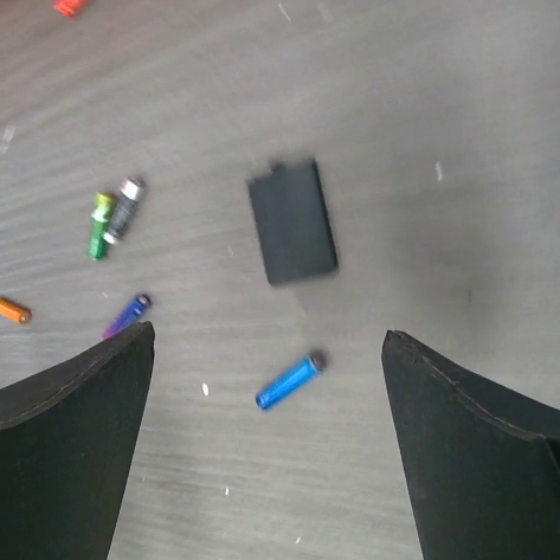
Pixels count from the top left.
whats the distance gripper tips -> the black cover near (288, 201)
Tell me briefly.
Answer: The Euclidean distance from the gripper fingertips to the black cover near (288, 201) is 97 mm.
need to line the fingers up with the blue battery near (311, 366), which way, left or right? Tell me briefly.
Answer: The blue battery near (311, 366) is positioned to the gripper's right.
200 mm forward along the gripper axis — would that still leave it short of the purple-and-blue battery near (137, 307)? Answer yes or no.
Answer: no
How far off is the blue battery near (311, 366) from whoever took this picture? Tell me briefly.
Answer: The blue battery near (311, 366) appears at a camera distance of 228 mm.
